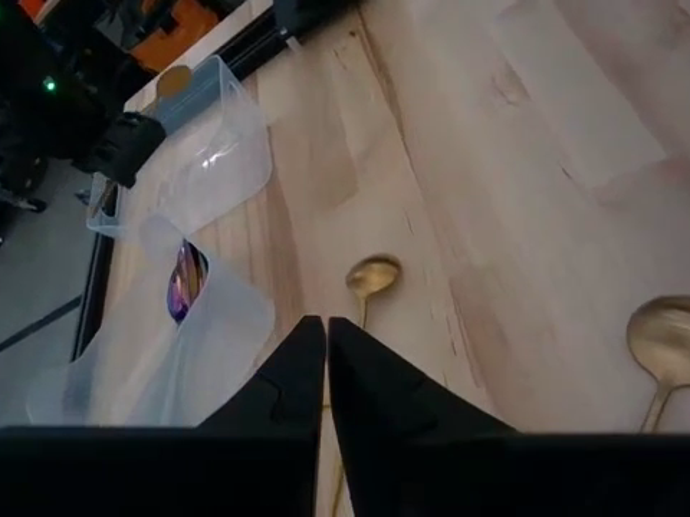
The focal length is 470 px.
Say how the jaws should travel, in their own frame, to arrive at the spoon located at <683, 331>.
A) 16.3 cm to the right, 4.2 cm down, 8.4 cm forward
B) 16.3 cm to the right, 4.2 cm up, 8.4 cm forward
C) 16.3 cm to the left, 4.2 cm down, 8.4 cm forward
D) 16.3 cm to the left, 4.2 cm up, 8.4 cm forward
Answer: A) 16.3 cm to the right, 4.2 cm down, 8.4 cm forward
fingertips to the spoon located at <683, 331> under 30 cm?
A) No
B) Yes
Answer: B) Yes
